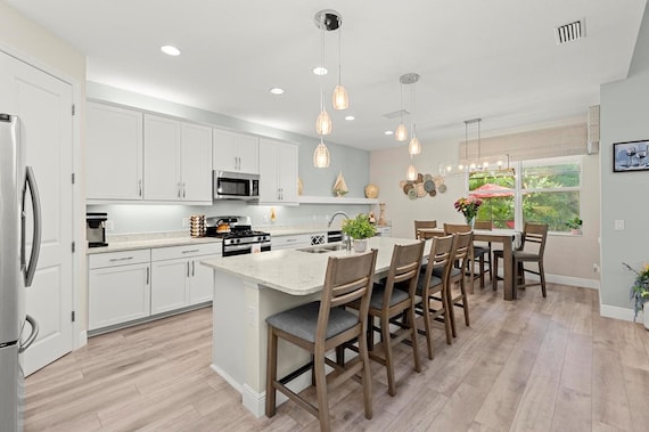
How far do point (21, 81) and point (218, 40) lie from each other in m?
1.44

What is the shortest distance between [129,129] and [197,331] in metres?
2.30

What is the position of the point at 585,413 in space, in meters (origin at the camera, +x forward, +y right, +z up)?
(1.85, 1.59, -1.19)

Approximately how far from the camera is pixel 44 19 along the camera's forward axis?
2.34 meters

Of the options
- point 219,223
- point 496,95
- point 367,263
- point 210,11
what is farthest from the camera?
point 219,223

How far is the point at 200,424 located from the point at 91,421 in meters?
0.66

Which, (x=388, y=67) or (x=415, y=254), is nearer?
(x=415, y=254)

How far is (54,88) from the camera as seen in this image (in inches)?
102

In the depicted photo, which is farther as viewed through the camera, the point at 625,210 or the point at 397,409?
the point at 625,210

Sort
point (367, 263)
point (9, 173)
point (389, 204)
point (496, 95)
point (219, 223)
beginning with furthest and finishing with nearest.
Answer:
point (389, 204) → point (219, 223) → point (496, 95) → point (367, 263) → point (9, 173)

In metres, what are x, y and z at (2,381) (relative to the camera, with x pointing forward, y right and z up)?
(1.30, -1.28, -0.66)

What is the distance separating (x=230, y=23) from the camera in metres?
2.32

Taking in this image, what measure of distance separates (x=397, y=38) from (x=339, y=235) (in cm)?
378

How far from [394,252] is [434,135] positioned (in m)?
4.39

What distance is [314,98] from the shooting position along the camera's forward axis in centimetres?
386

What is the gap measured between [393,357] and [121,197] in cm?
320

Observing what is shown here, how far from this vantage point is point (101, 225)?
11.0 ft

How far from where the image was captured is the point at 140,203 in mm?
3583

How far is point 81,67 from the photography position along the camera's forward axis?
2.84m

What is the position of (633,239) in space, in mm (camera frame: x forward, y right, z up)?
(3230, 3363, -257)

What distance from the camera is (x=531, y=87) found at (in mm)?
3430

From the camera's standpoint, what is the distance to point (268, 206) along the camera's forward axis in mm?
5332

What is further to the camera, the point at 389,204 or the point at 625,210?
the point at 389,204
